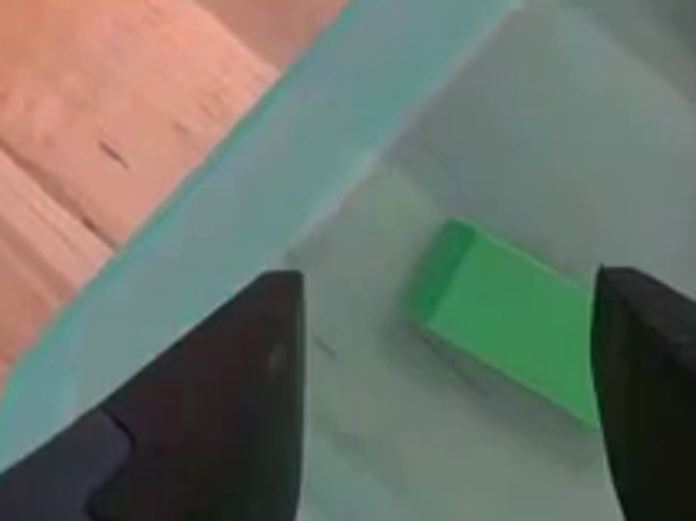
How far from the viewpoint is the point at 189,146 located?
0.205 m

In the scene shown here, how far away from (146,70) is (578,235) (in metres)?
0.088

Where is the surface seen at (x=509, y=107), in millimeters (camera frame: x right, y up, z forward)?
(30, 29, 197)

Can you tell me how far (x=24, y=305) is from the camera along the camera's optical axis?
0.684 feet

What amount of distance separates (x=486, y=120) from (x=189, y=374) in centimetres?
12.5

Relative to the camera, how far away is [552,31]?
0.196m

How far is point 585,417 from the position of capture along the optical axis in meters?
0.189

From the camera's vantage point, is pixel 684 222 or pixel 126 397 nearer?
pixel 126 397

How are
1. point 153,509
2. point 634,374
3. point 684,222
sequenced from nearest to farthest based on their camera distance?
1. point 153,509
2. point 634,374
3. point 684,222

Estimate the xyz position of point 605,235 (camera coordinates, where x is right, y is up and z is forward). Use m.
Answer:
(0.047, 0.005, 0.196)

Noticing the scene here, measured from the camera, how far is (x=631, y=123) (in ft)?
0.638

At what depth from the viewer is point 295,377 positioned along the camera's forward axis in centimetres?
9.6

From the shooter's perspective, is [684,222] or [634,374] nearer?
[634,374]

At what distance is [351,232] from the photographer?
20.1 centimetres

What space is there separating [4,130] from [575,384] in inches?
4.65

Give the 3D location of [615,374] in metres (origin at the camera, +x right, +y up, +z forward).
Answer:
(0.024, -0.010, 0.099)

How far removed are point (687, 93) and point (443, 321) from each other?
6.1 centimetres

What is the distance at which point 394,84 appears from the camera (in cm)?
19.6

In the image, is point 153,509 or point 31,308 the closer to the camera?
point 153,509

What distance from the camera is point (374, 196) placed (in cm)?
20.0

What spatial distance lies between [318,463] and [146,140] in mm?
69

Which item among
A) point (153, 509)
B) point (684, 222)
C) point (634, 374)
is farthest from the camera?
point (684, 222)
